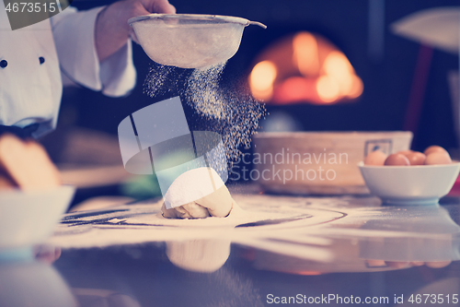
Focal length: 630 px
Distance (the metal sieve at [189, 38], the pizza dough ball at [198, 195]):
26 cm.
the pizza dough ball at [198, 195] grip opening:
11 cm.
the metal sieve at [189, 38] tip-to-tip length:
20 cm.
